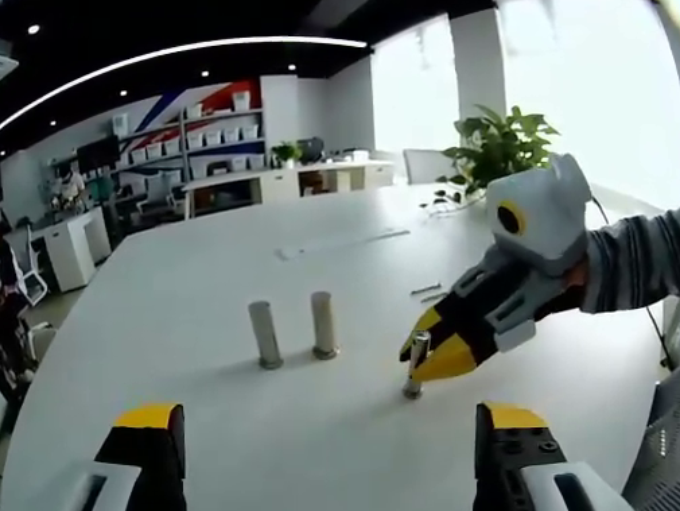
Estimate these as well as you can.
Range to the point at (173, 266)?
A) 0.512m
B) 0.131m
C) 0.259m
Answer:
A) 0.512m
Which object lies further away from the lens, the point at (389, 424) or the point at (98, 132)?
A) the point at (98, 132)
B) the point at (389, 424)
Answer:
A) the point at (98, 132)
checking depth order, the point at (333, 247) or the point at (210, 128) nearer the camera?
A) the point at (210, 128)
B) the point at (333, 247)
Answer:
B) the point at (333, 247)
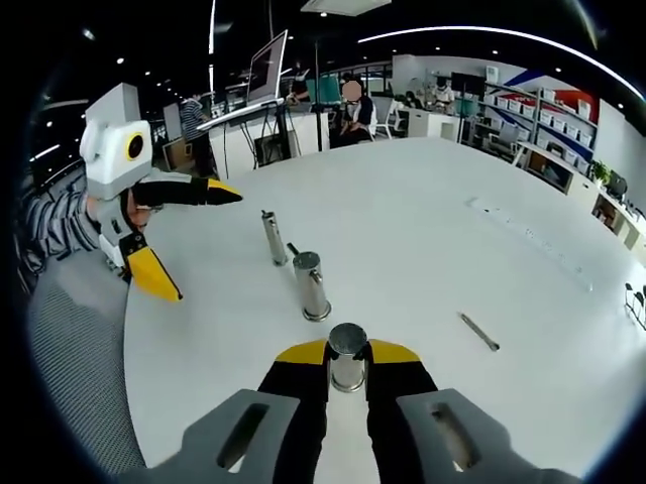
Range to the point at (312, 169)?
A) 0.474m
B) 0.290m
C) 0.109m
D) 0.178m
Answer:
A) 0.474m
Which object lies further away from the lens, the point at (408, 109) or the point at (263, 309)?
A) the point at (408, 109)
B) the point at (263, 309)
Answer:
A) the point at (408, 109)
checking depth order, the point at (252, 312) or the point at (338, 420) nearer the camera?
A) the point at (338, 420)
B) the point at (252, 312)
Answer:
A) the point at (338, 420)
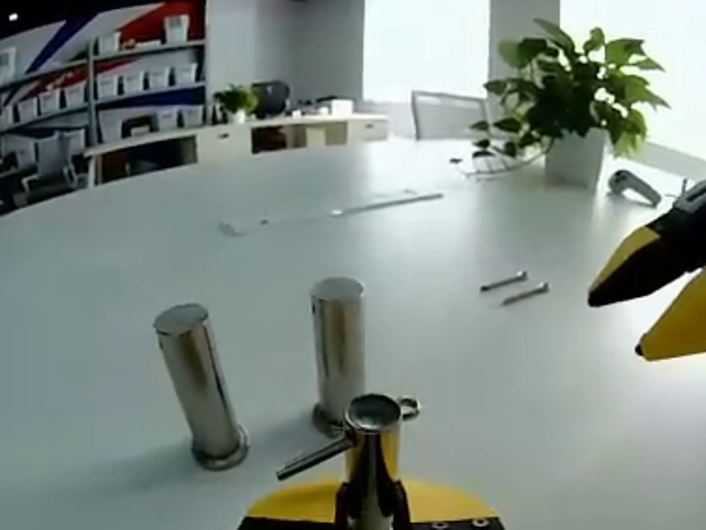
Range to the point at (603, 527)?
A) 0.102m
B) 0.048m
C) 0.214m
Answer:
A) 0.102m
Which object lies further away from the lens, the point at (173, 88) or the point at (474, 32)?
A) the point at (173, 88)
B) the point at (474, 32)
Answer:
A) the point at (173, 88)
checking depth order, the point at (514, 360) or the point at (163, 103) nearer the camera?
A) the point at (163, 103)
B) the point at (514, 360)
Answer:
B) the point at (514, 360)
